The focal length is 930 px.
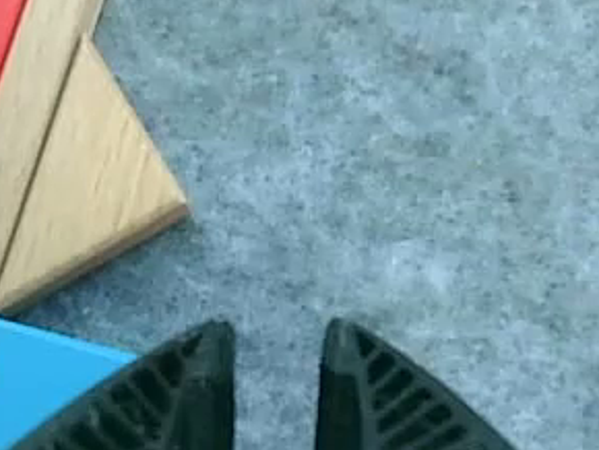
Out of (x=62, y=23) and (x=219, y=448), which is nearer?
(x=219, y=448)

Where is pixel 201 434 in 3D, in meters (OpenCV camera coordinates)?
(-0.011, 0.024, 0.111)

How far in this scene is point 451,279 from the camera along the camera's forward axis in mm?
150

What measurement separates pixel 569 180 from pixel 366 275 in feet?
0.122

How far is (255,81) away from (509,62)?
0.143 ft

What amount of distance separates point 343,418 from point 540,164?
60mm

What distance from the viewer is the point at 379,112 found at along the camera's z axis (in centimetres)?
15.6

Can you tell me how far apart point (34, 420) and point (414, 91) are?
0.261ft

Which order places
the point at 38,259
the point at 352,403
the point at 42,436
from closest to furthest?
the point at 42,436 → the point at 352,403 → the point at 38,259

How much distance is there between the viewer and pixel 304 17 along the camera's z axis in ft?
0.524

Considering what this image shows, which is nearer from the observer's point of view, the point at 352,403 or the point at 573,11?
the point at 352,403

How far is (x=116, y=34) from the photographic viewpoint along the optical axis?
0.521 feet

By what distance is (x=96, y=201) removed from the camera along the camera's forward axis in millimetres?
143

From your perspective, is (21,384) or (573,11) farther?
(573,11)

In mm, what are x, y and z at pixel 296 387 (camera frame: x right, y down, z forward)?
(0, 25, 146)

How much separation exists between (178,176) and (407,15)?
49 millimetres

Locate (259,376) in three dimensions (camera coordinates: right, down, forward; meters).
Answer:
(-0.006, 0.024, 0.147)

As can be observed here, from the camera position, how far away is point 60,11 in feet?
0.493

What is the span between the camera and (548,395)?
14.7cm

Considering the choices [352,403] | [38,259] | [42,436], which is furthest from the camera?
[38,259]

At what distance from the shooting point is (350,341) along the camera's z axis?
12.5cm

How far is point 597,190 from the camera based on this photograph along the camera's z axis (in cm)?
15.4

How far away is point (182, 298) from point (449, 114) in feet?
0.176
